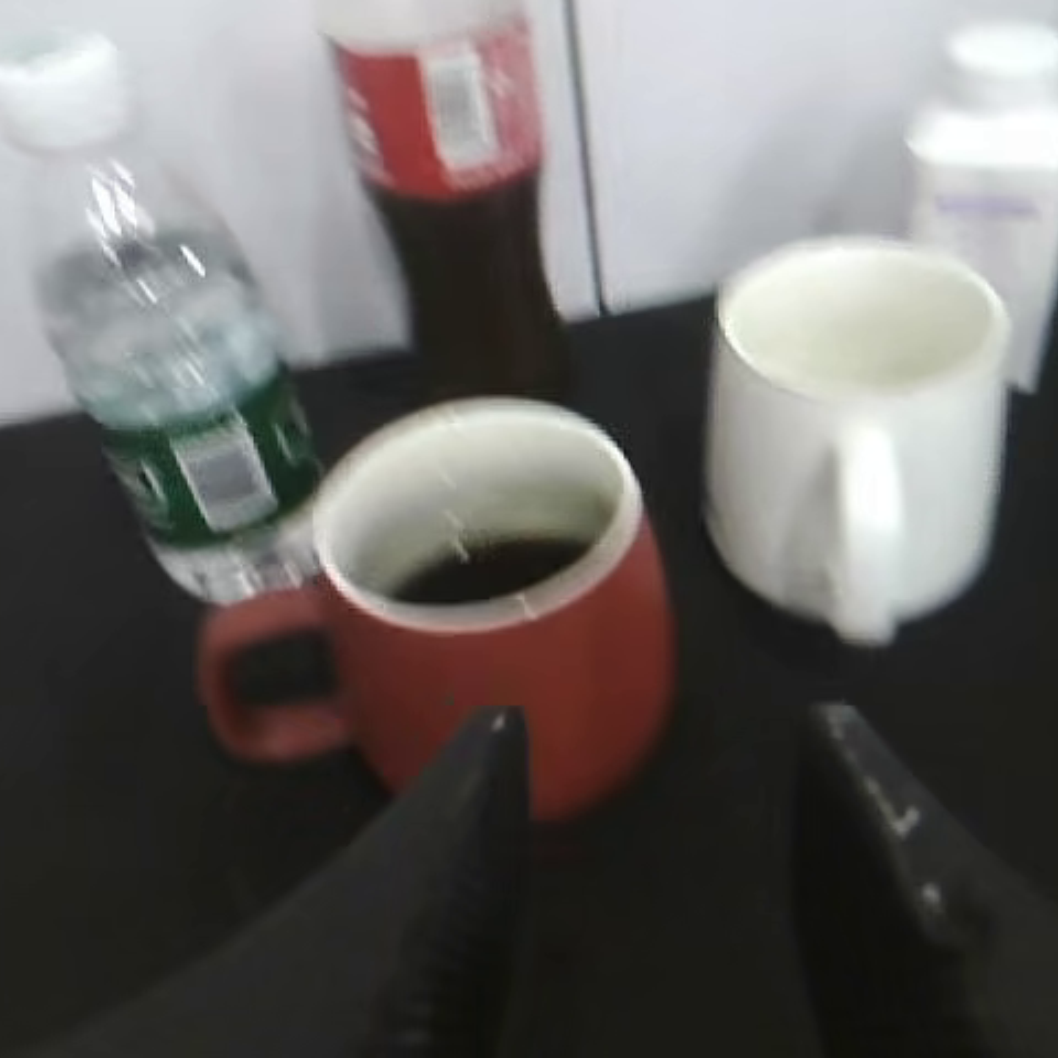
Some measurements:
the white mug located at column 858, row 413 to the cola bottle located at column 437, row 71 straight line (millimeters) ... 154
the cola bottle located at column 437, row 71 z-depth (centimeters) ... 31.1
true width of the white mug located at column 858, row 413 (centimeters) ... 8.3
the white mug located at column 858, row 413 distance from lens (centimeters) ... 27.8
